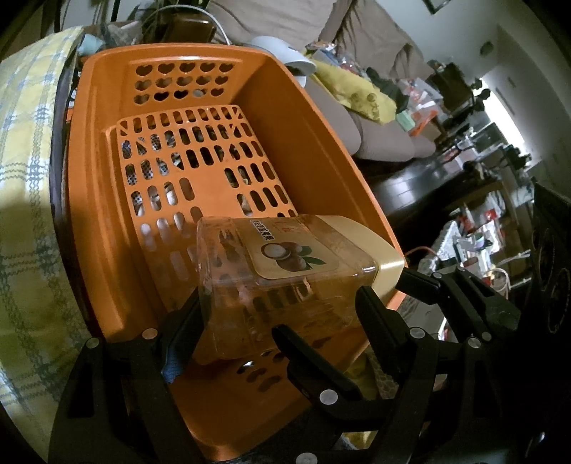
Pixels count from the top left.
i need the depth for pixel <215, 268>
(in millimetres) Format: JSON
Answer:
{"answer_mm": 97}
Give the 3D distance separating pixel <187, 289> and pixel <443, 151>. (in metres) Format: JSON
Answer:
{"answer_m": 4.932}
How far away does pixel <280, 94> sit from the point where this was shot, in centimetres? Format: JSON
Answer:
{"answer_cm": 23.7}
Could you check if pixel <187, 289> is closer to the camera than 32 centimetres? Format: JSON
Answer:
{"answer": true}
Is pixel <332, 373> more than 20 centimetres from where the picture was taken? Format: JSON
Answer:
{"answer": false}
